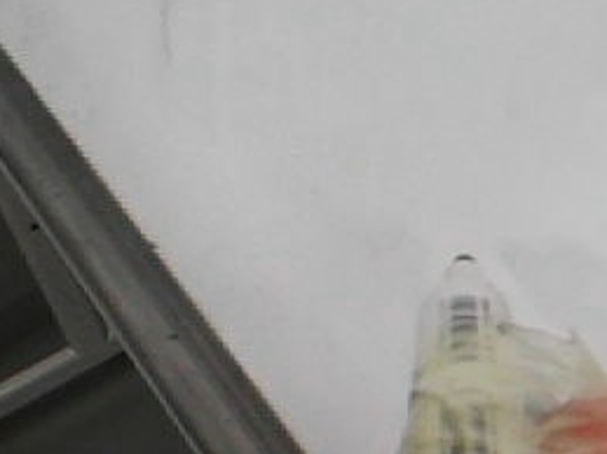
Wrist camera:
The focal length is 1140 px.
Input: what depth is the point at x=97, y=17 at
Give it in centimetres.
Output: Looks like 32.5 cm.
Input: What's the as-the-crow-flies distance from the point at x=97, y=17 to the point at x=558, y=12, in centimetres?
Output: roughly 15.2 cm
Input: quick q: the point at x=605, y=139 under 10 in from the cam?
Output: yes
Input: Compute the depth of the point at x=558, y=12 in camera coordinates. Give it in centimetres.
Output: That's 21.4 cm.
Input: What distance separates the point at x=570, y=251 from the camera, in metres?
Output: The point at x=570, y=251 sits about 0.207 m away.
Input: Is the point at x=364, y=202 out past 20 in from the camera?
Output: no
